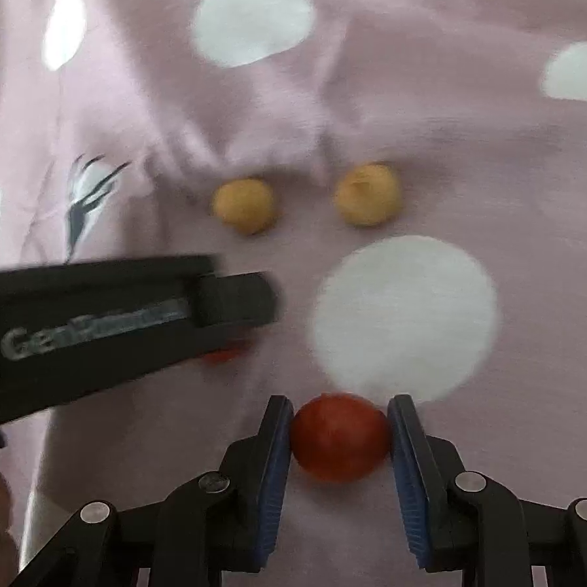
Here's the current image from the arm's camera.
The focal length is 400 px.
If the camera may only move in a straight line, which of the yellow-green fruit at (369, 192) or the red fruit at (340, 434) is the shorter trip to bump?
Options: the yellow-green fruit | the red fruit
the red fruit
Suppose a cable pulls the red fruit at (340, 434) and the yellow-green fruit at (369, 192) toward the lens at the same speed. Does the red fruit at (340, 434) arrive first?
Options: yes | no
yes
